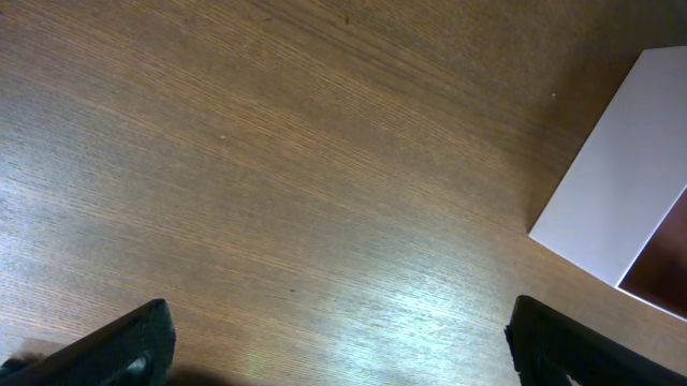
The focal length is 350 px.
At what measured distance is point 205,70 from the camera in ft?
0.79

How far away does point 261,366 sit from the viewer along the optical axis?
1.057 ft

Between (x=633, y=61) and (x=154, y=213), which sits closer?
(x=154, y=213)

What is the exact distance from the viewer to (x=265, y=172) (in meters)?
0.27

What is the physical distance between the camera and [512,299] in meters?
0.36

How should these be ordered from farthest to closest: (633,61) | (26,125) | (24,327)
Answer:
(633,61) → (24,327) → (26,125)

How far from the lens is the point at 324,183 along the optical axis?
11.09 inches

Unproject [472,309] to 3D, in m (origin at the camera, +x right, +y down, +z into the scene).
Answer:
(0.129, 0.117, 0.351)

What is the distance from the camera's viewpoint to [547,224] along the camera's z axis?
1.052 feet

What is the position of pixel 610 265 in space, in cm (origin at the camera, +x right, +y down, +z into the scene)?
(19.8, 5.3, 25.7)

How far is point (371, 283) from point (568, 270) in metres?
0.21

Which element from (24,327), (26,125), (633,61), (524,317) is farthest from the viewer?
(633,61)

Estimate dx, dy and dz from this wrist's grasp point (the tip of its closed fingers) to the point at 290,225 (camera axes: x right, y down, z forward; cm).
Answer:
(-4.4, -0.8, 19.2)

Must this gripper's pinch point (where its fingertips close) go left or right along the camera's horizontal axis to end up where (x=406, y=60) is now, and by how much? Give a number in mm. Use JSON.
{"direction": "right", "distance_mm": 48}

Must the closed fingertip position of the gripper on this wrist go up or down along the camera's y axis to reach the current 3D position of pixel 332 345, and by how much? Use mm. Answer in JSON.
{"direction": "down", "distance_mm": 111}

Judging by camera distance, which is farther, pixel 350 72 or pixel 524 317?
pixel 350 72

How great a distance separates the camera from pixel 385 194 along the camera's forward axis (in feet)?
0.97

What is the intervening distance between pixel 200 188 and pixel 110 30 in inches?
4.63

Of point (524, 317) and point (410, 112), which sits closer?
point (524, 317)

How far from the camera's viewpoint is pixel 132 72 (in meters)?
0.23

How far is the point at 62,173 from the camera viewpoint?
0.799 ft

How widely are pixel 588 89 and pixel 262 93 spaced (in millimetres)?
279

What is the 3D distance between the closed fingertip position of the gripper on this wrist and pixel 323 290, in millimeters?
222

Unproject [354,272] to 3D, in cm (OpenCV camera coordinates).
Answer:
(0.9, 7.0, 31.1)

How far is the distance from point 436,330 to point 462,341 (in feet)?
0.12

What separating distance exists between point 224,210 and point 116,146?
0.09m

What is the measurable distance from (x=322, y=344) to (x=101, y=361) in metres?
0.28
